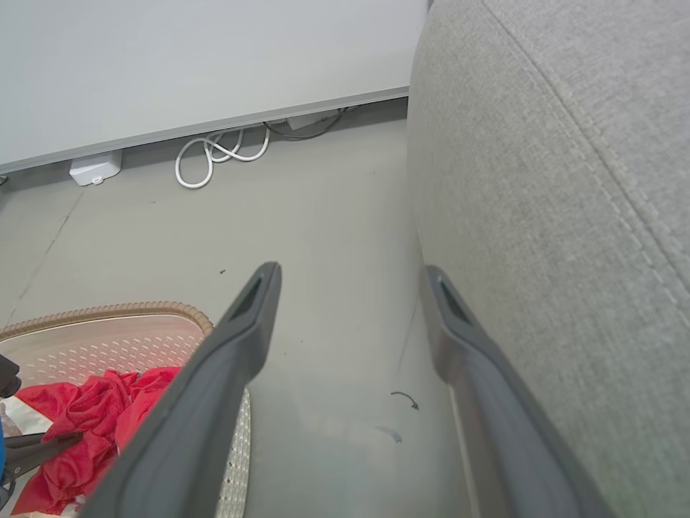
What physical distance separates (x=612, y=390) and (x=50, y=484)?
447mm

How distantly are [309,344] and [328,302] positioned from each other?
6.4 centimetres

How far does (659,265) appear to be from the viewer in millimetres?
98

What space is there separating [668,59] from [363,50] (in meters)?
0.536

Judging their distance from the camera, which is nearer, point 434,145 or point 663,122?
point 663,122

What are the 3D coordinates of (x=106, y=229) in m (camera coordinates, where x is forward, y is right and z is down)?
(0.640, -0.436, -0.055)

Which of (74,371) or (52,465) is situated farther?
(74,371)

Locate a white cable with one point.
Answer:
(212,154)

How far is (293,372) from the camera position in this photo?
17.18 inches

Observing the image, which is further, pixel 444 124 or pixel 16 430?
pixel 16 430

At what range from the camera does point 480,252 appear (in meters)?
0.178

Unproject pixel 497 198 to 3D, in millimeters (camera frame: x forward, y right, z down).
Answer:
(165, 72, -29)

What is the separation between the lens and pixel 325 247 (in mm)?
544

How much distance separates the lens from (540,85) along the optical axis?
155mm

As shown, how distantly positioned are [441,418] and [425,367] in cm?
5.8

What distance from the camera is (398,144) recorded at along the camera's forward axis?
2.161 feet

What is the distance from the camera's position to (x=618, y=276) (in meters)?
0.106

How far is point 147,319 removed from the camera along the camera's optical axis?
34.0 cm
